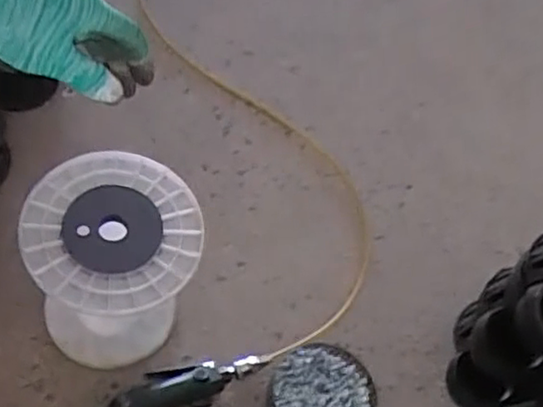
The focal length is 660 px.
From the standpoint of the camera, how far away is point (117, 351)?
2.695 ft

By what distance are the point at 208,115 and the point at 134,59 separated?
20.77 inches

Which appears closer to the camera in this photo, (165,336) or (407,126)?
(165,336)

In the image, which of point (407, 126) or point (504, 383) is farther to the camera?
point (407, 126)

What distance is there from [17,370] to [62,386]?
5.9cm

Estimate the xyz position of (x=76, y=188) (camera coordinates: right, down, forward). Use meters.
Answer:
(-0.208, -0.017, 0.691)

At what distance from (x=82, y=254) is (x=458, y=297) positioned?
0.57m

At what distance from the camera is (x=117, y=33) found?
1.554ft

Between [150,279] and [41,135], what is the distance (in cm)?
44.5

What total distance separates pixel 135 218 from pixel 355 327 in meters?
0.37

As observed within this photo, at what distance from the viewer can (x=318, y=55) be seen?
109.3 cm

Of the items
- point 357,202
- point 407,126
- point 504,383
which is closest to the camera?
point 504,383

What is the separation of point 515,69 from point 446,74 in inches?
5.02

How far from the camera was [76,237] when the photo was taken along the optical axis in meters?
0.66

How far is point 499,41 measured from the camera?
118.9 cm

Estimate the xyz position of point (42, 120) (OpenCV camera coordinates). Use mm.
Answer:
(-349, -127, 982)

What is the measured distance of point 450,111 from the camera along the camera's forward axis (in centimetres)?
118.6

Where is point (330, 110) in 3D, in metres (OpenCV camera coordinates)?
(0.097, -0.155, 1.134)

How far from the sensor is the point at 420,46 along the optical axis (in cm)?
115.7

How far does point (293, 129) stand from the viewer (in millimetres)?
1044

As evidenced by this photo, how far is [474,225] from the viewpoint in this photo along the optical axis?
3.458 feet

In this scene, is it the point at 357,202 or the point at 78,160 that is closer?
the point at 78,160

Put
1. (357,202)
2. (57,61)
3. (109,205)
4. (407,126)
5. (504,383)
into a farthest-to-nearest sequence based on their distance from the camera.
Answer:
(407,126) → (357,202) → (504,383) → (109,205) → (57,61)
